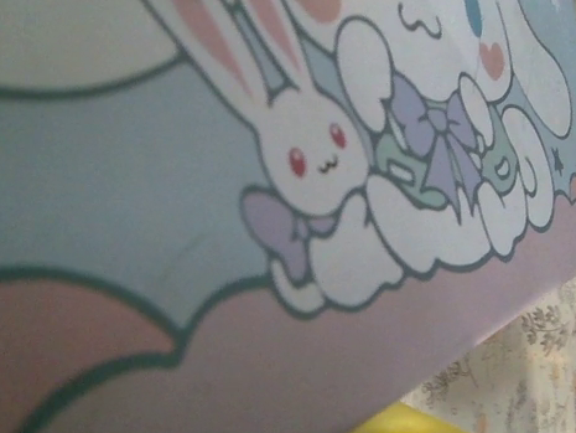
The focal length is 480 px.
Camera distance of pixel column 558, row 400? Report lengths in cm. About 35.9cm.
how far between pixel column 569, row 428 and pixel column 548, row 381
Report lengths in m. Roughly 0.068m in a straight line.
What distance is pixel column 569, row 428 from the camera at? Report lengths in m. The depth is 0.376m.
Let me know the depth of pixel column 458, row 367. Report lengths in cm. Close to 24.4cm.
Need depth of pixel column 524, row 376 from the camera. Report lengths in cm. Depth: 31.0cm.
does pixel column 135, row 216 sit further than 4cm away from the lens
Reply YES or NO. YES
